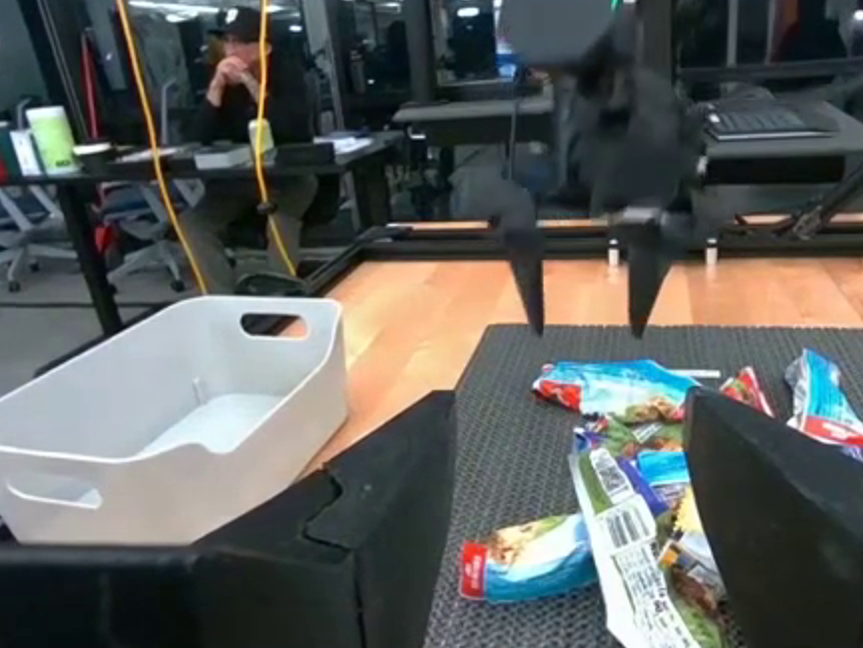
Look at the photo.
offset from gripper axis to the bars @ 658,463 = 7.5cm to the right and 14.7cm down
